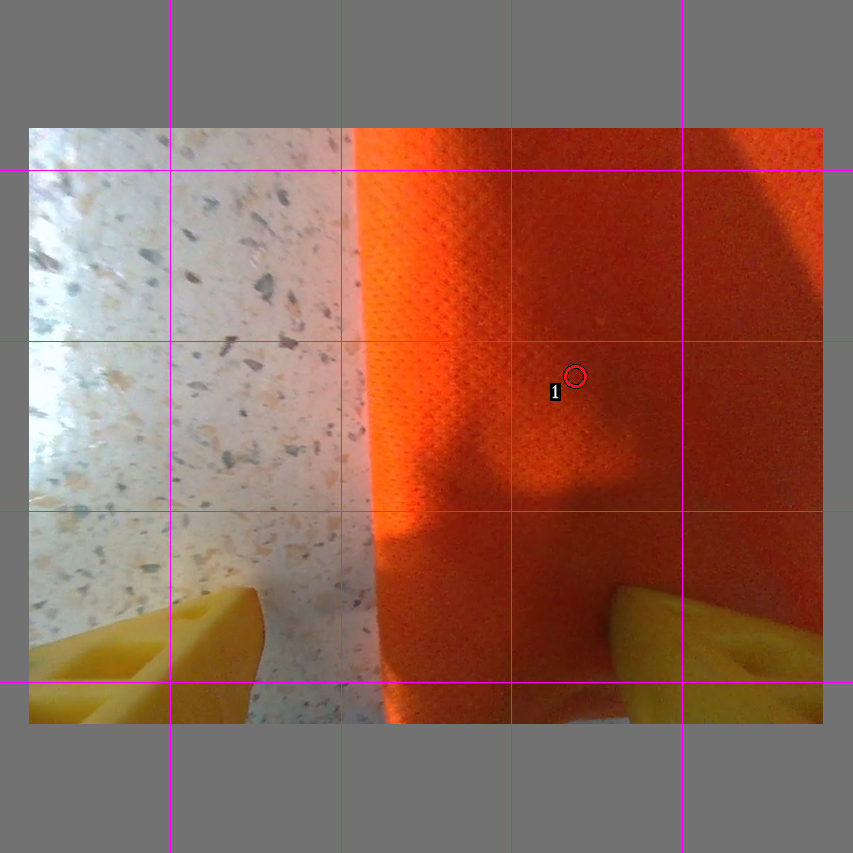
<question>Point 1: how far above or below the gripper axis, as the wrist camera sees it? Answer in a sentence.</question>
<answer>Seen from the wrist camera, point 1 sits off the gripper axis vertically, at 1.7 inches up.</answer>
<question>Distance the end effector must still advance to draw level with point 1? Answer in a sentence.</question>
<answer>Projected onto the approach axis, the distance from the fingertips to point 1 comes to 0.5 inches.</answer>
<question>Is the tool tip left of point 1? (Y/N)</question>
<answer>Y</answer>
